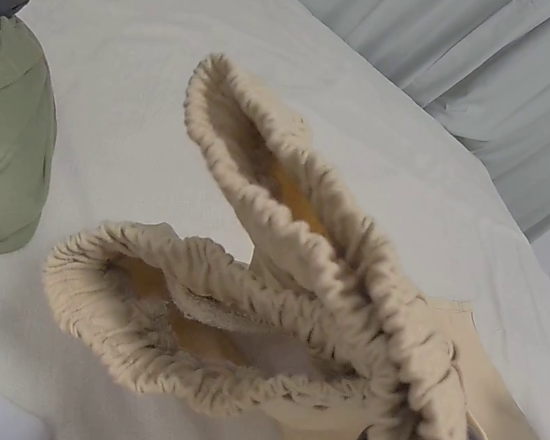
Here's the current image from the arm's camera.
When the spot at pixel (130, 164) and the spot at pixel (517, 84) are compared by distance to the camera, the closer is the spot at pixel (130, 164).
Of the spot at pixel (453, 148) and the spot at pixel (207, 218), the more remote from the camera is the spot at pixel (453, 148).
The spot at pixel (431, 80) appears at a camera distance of 118.0 centimetres.
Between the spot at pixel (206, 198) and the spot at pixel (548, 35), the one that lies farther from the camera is the spot at pixel (548, 35).
